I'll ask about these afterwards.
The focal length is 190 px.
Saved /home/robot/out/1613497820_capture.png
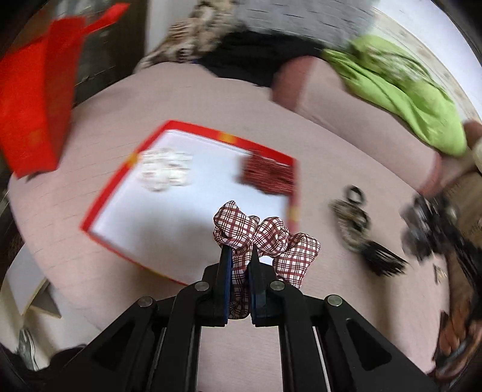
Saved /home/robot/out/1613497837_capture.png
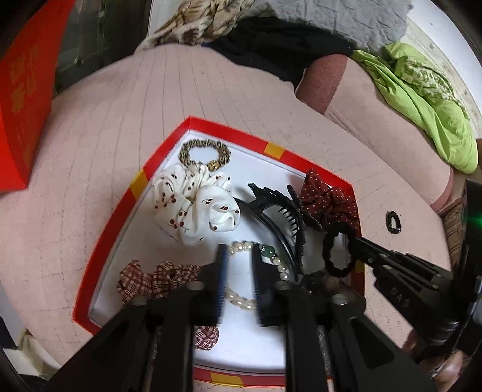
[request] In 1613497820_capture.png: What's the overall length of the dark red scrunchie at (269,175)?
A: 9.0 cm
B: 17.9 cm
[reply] A
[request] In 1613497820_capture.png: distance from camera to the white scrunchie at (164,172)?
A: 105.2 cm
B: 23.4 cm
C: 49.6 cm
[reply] B
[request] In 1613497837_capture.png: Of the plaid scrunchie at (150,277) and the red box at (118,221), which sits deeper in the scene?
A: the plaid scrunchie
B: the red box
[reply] B
